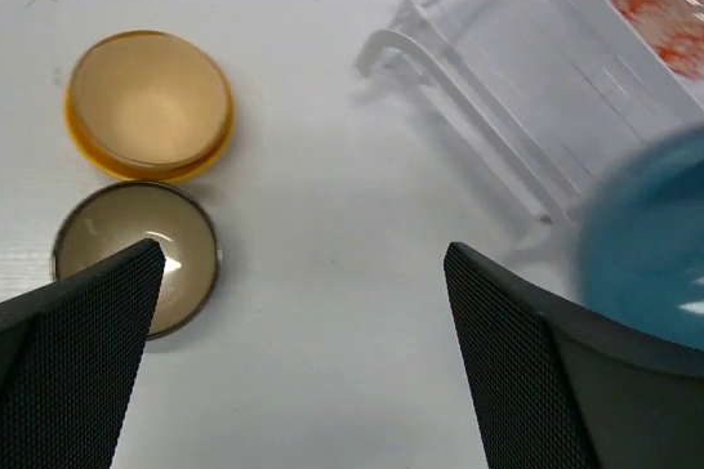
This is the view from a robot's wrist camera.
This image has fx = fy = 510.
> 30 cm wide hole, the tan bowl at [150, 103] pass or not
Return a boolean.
True
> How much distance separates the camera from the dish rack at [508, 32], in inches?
About 21.2 in.
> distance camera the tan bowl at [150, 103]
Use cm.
It's about 41.9 cm away.
